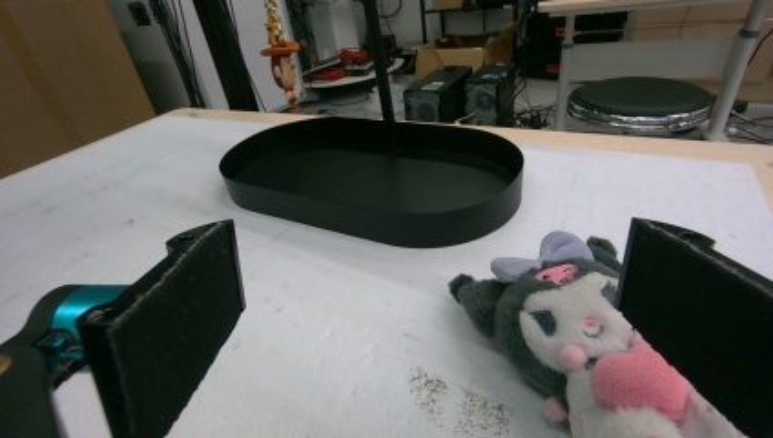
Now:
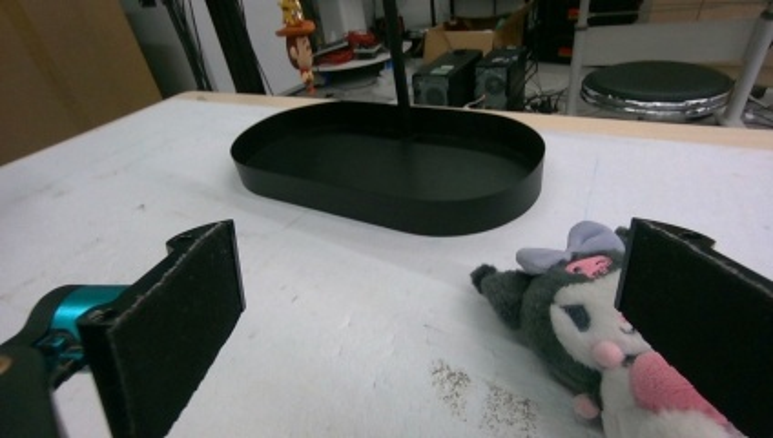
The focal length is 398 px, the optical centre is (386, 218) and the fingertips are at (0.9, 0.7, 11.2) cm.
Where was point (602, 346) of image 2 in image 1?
[566, 350]
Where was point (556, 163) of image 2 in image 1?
[536, 176]
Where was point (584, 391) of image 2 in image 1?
[552, 394]
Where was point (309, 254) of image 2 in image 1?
[293, 267]
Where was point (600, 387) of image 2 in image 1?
[566, 390]
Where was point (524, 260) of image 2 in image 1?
[497, 269]
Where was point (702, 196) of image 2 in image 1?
[675, 206]
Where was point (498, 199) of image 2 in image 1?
[478, 211]
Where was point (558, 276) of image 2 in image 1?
[528, 284]
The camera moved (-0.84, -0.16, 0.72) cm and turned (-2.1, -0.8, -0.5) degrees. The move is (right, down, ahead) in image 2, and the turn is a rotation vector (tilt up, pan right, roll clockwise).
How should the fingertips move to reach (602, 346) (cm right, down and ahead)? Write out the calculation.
Same point in image 1: (566, 350)
Lens distortion: small
Corrected for the turn = (566, 350) rotated by (2.1, 0.8, 0.5) degrees = (570, 336)
Shift in x = 570 - 602 = -32 px
Pixels from centre = 570 - 386 = 184 px
Depth = (focal length · move right - pixels from centre · move ahead) / shift = (398 · (-0.84) - 184 · 0.72) / (-32) = (-334.32 - 132.48) / (-32) = -466.8 / (-32) = 14.6 cm
Right of the camera = (x - centre x) · depth / focal length = (602 - 386) · 14.6 / 398 = 7.9 cm
Down from the camera = (y - centre y) · depth / focal length = (346 - 218) · 14.6 / 398 = 4.7 cm
From the fingertips = (right, down, depth) - fingertips = (7.9, 4.7, 14.6) - (0.9, 0.7, 11.2) = (7.0, 4.0, 3.4) cm
Between the fingers? no
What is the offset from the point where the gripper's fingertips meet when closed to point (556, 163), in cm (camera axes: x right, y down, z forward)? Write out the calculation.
Same point in image 1: (536, 176)
Lens distortion: small, but there's too little parallax to triangulate reliably
Depth ≈ 33.5 cm
Right of the camera ≈ 14.5 cm
Down from the camera ≈ -4.7 cm
From the fingertips = (right, down, depth) - fingertips = (14.5, -4.7, 33.5) - (0.9, 0.7, 11.2) = (13.6, -5.4, 22.3) cm
Between the fingers? no
